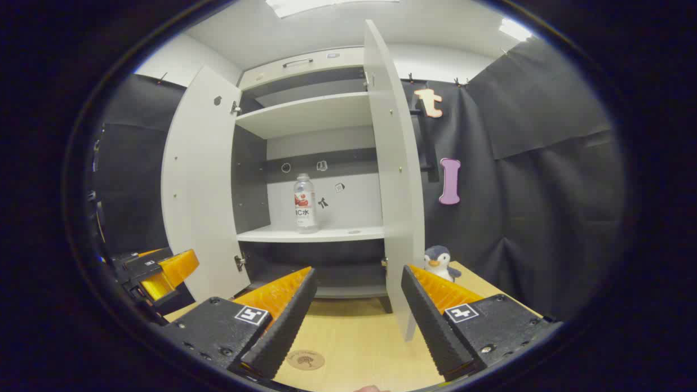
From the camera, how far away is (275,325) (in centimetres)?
6.1

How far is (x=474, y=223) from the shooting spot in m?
0.889

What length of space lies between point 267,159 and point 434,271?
86.3cm

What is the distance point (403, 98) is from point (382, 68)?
107mm

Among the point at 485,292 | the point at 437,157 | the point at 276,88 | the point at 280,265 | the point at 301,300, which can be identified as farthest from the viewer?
the point at 437,157

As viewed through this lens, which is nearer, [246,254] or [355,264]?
[246,254]

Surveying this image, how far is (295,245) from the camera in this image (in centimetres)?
79.9

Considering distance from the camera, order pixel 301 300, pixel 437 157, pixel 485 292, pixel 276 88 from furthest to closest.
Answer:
pixel 437 157 → pixel 276 88 → pixel 485 292 → pixel 301 300

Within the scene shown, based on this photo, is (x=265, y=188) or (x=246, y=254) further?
(x=265, y=188)

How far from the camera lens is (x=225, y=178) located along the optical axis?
1.547 ft

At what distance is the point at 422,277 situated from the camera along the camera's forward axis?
0.114 metres

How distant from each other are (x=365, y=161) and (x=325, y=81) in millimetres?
402

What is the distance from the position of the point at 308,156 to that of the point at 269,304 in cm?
73.9

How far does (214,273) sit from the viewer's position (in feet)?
1.184

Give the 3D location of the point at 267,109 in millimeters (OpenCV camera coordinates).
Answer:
(-255, -308, 468)

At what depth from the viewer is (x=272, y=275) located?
2.006 ft

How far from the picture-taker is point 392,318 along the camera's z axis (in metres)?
0.428

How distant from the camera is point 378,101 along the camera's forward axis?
332 millimetres

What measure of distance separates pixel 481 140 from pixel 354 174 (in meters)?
0.861

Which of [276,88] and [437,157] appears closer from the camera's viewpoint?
[276,88]

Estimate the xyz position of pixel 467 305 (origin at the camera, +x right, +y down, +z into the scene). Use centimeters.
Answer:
(5.9, 6.2, 6.0)

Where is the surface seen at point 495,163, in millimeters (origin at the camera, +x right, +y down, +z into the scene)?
(918, -240, 841)

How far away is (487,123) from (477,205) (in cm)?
61.0
